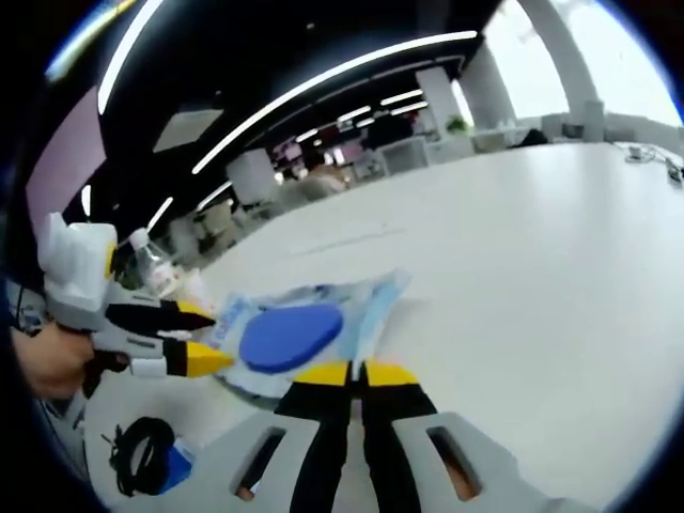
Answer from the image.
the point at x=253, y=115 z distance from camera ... 3208 mm
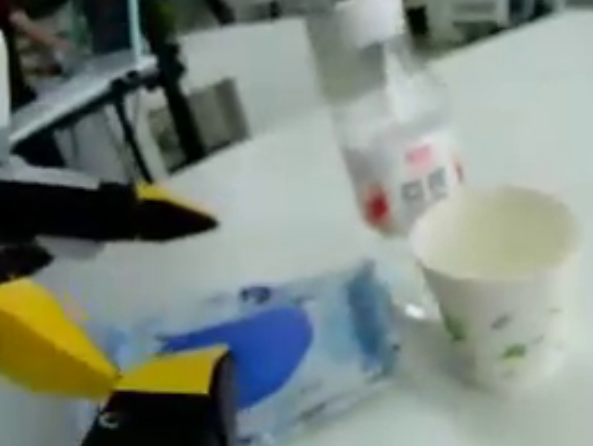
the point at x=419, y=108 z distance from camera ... 211 mm
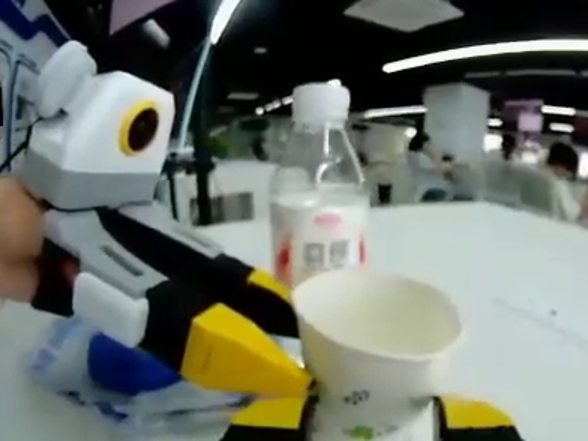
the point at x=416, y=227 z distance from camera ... 566 mm
